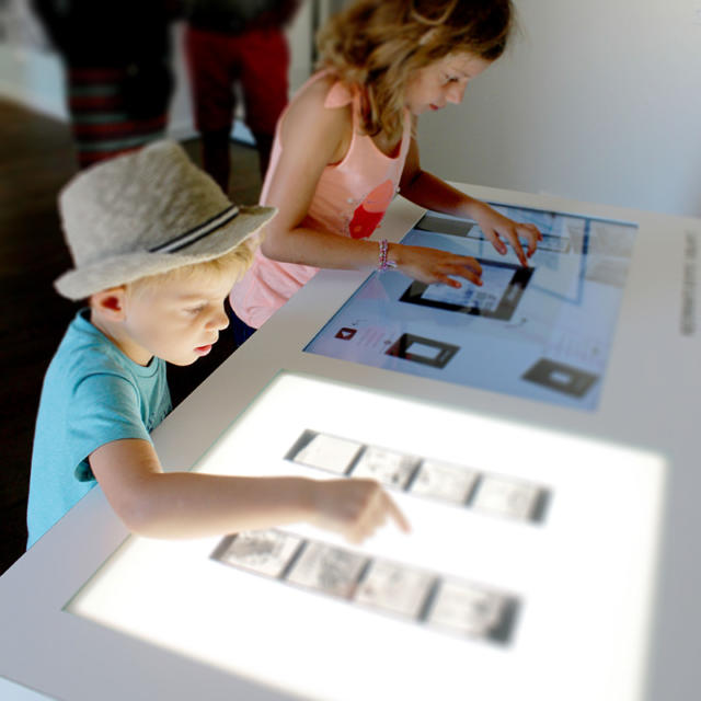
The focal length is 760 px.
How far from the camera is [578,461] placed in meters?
0.79

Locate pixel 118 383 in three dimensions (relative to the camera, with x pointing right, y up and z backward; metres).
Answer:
(-0.24, -0.03, -0.78)

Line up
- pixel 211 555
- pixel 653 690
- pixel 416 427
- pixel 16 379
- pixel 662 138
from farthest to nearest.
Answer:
pixel 16 379, pixel 662 138, pixel 416 427, pixel 211 555, pixel 653 690

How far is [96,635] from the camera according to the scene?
626mm

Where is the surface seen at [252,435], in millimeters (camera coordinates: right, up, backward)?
(-105, -91, -817)

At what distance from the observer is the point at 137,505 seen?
0.68 meters

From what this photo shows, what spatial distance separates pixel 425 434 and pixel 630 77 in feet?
1.94

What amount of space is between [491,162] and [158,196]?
0.65 metres

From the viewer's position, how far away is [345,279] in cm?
115

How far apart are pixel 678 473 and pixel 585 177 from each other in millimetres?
518

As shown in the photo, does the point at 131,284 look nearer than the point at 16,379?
Yes

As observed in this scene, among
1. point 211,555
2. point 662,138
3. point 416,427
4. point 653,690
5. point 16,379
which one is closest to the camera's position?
point 653,690

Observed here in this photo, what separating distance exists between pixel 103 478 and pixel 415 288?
55 cm

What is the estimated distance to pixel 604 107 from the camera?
41.8 inches

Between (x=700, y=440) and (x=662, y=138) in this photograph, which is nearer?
(x=700, y=440)

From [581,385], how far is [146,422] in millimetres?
526

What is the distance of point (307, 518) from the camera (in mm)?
669

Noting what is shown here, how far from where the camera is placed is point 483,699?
0.57 metres

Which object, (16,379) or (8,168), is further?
(16,379)

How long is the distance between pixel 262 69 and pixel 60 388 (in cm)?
39

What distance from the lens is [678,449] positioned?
0.82 m

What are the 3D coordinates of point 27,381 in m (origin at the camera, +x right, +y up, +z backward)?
(-0.84, -0.08, -1.98)

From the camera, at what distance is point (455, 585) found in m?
0.64
